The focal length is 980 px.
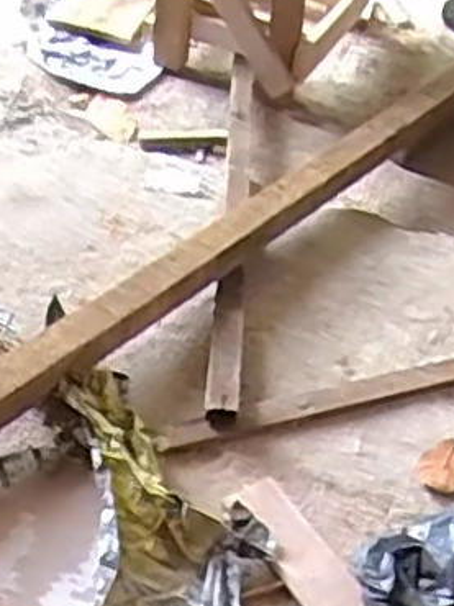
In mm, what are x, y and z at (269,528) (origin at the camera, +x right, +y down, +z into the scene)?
(39, 208, 890)

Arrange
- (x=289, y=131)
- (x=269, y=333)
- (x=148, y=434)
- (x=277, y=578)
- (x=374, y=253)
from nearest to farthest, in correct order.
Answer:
(x=277, y=578) < (x=148, y=434) < (x=269, y=333) < (x=374, y=253) < (x=289, y=131)

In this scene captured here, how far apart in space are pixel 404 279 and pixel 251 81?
43.4 centimetres

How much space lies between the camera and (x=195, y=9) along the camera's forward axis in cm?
145.5

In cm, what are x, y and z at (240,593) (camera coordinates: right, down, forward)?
(1.1, 25.1, 82.8)

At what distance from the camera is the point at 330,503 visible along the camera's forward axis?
3.051 ft

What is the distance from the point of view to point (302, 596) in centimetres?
84.7

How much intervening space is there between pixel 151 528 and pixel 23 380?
0.182 meters

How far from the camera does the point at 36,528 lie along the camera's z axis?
871mm

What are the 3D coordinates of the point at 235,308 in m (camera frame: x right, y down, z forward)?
(0.009, 0.007, 1.091)

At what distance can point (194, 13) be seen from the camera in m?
1.461

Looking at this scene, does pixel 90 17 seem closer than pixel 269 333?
No

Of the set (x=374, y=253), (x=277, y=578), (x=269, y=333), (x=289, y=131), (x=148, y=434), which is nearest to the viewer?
(x=277, y=578)

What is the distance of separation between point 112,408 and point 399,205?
0.559 meters

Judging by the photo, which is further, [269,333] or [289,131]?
[289,131]

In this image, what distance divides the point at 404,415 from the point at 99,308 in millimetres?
335

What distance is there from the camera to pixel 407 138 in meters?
1.352

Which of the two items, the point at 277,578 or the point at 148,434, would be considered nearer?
the point at 277,578

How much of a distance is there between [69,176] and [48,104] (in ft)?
0.730

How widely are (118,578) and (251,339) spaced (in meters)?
0.336

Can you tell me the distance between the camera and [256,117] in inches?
55.93

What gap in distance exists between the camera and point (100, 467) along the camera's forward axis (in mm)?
873

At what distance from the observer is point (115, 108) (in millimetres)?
1442
